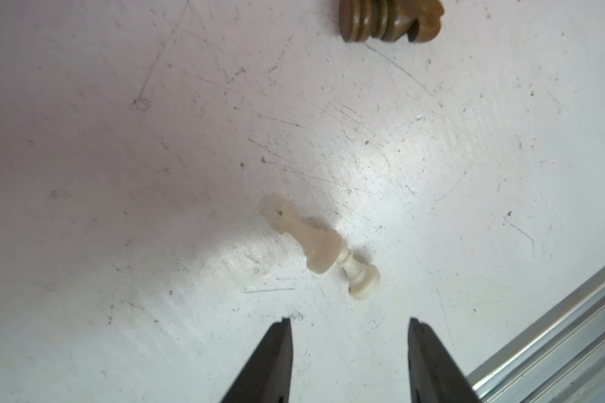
(1) Please state the horizontal and vertical adjustment that aligns the gripper's axis with the brown knight @ (387,16).
Solution: 1 cm to the right, 8 cm up.
(2) Distance from the jaw tips to the brown knight @ (387,16) along the approach axis?
Solution: 5 cm.
